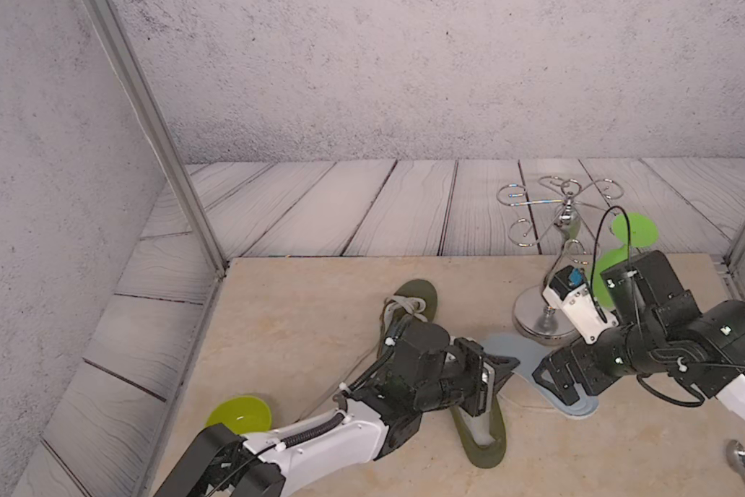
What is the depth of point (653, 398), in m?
0.625
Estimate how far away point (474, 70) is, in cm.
94.8
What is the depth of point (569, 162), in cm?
108.8
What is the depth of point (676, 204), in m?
1.161
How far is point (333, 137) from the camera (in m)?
1.045
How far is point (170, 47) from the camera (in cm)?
91.0
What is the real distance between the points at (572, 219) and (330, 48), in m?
0.497
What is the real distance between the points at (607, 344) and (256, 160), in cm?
79.4
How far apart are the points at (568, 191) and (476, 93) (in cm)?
25.6
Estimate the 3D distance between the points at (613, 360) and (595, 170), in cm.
60.3
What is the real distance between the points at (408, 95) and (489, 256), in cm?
42.3
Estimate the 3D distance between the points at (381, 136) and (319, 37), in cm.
20.5
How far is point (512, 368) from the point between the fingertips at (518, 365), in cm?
3.3
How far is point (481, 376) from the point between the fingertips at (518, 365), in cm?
10.0
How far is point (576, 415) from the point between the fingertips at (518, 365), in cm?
14.2
